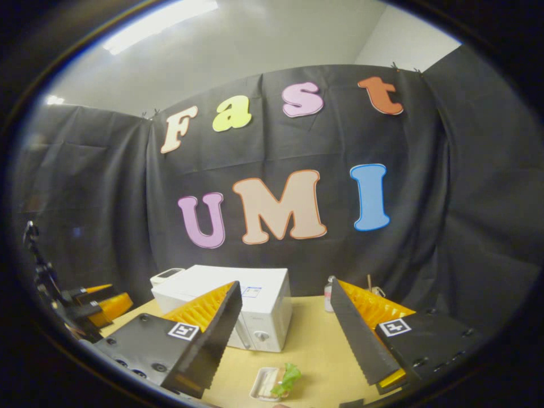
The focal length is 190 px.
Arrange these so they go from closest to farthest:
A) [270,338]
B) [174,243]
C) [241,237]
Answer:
[270,338], [241,237], [174,243]

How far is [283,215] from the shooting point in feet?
2.404

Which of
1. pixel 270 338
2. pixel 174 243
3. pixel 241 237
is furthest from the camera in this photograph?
pixel 174 243

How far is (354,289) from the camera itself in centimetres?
11.5

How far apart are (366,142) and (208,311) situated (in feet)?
2.545

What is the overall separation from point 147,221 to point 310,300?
3.546ft

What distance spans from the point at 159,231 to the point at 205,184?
0.482 m

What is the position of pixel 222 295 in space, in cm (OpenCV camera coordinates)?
(-3.9, 7.9, 12.0)

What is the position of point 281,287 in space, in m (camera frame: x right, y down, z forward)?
(0.024, 0.286, 0.493)

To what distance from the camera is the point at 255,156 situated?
29.72 inches

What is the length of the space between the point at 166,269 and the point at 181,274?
49.3 centimetres

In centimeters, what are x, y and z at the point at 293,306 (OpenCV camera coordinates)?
(8.5, 50.0, 65.7)

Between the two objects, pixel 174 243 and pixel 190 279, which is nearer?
pixel 190 279

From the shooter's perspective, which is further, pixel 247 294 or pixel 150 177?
pixel 150 177

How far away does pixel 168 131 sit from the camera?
0.902 metres

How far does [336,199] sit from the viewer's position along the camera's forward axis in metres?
0.678

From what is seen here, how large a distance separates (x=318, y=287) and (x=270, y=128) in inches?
32.64

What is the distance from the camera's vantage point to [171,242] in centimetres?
91.7

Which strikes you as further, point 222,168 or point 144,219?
point 144,219

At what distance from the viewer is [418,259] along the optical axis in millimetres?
594

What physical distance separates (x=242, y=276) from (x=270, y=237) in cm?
23.4

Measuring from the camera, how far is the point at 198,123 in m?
0.837

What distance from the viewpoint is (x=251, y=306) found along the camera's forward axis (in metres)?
0.389
